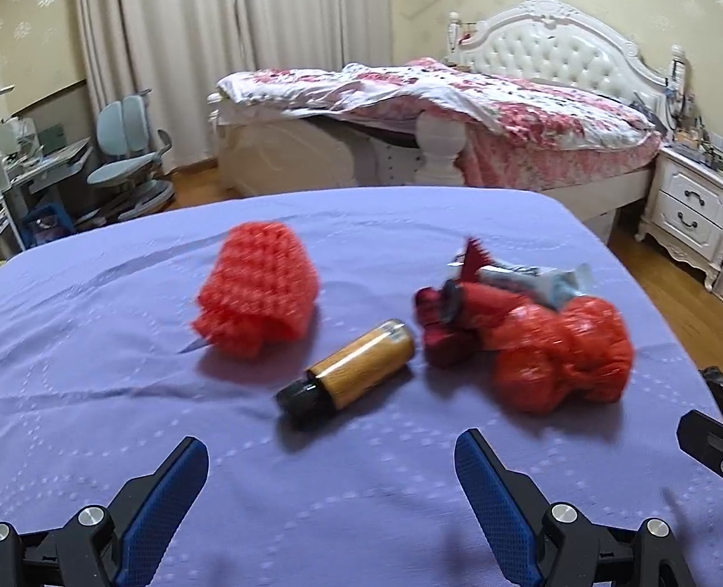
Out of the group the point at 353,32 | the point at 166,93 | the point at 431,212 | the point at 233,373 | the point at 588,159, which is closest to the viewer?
the point at 233,373

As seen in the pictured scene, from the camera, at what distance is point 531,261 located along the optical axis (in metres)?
0.261

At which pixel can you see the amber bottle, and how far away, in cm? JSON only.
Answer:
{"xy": [355, 371], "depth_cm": 15.8}

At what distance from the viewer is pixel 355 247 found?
282 mm

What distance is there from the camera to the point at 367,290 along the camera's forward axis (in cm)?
23.8

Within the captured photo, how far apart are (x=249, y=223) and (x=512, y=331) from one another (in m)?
0.140

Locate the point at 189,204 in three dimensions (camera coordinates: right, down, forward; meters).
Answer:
(-1.025, -0.572, 2.037)

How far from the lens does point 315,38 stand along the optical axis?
2446 mm

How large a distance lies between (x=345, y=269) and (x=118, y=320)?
0.169 meters

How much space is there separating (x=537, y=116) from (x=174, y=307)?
874 millimetres

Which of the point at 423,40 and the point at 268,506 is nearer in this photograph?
the point at 268,506

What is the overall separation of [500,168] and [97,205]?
2577 mm

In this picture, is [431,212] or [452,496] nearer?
[452,496]

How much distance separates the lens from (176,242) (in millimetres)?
315

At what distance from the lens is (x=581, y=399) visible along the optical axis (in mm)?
159

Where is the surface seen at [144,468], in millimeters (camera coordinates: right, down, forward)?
(-100, 78, 134)

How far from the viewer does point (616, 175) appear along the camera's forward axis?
1147 millimetres

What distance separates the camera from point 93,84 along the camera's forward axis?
5.592ft
